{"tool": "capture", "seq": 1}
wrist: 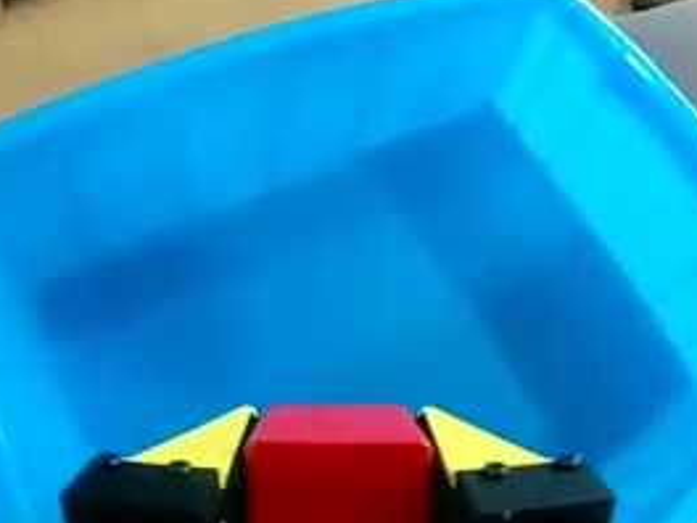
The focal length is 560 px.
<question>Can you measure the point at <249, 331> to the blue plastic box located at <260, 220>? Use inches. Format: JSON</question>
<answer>{"value_in": 1.6}</answer>
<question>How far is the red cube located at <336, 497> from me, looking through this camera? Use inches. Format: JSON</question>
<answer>{"value_in": 3.5}</answer>
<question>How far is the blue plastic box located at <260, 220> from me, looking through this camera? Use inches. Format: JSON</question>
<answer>{"value_in": 7.6}</answer>
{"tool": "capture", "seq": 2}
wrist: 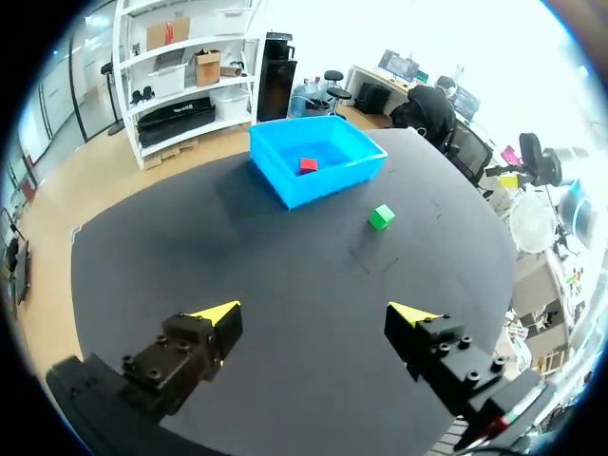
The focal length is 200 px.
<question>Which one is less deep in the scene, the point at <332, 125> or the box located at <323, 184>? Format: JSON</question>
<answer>{"value": "box located at <323, 184>"}</answer>
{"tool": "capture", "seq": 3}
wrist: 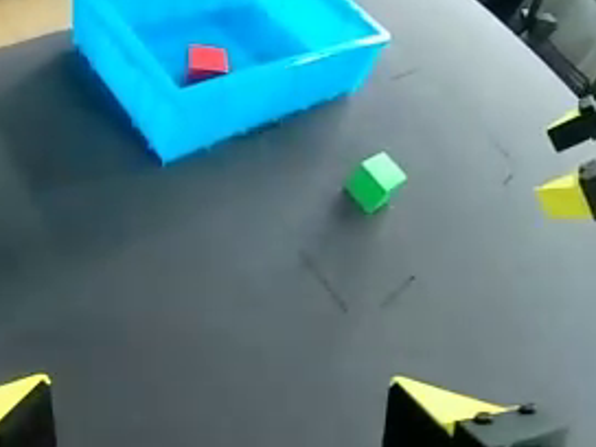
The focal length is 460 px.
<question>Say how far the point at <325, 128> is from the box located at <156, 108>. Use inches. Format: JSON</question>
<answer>{"value_in": 6.2}</answer>
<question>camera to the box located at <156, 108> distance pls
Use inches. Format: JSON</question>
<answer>{"value_in": 11.0}</answer>
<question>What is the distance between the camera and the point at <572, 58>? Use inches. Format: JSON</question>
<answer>{"value_in": 87.0}</answer>
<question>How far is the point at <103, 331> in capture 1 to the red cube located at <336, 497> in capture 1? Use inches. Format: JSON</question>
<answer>{"value_in": 4.3}</answer>
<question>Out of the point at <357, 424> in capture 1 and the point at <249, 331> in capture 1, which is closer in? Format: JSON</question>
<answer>{"value": "point at <357, 424> in capture 1"}</answer>
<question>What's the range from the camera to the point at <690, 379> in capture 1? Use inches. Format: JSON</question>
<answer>{"value_in": 7.3}</answer>
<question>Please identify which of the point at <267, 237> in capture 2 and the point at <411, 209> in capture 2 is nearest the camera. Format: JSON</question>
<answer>{"value": "point at <267, 237> in capture 2"}</answer>
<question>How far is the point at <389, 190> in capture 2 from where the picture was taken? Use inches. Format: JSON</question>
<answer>{"value_in": 16.2}</answer>
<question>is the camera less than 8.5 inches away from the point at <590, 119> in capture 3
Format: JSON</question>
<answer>{"value": false}</answer>
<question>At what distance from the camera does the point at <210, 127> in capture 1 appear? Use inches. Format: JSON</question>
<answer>{"value_in": 6.1}</answer>
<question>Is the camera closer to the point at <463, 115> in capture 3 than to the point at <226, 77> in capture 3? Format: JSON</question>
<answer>{"value": false}</answer>
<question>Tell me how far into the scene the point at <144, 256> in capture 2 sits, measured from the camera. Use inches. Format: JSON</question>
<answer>{"value_in": 8.7}</answer>
